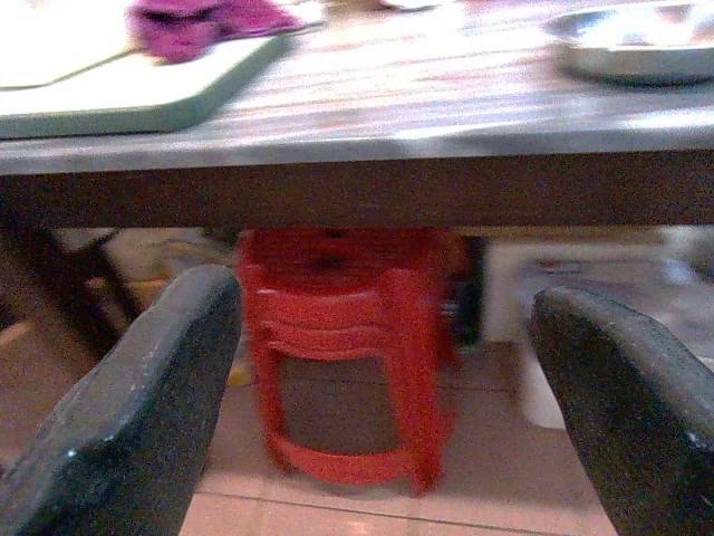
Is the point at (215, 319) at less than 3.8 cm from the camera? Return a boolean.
false
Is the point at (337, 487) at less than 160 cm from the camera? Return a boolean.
true
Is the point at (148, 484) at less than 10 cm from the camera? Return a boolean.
true
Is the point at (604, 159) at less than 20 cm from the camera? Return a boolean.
false
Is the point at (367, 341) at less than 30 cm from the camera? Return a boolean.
false
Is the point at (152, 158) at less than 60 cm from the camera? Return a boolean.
true
